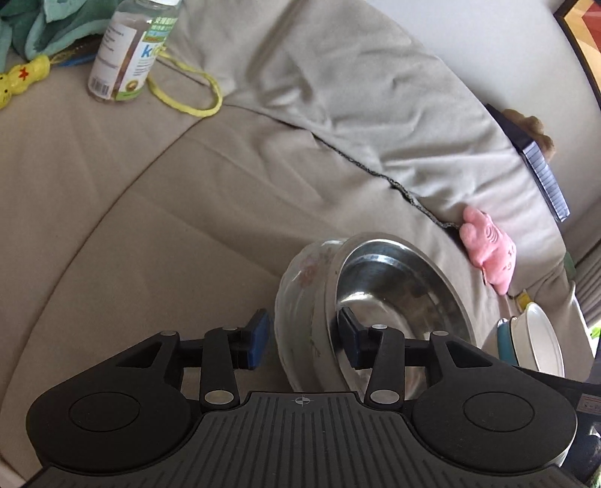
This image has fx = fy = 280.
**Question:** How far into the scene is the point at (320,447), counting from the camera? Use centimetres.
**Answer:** About 4.6cm.

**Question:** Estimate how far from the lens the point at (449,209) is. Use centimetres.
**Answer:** About 58.0cm.

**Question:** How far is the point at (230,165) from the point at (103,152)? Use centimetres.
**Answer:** About 14.8cm.

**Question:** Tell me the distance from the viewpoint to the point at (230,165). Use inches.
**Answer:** About 12.3in.

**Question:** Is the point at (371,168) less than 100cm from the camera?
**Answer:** Yes.

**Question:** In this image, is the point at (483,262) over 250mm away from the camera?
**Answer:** Yes.

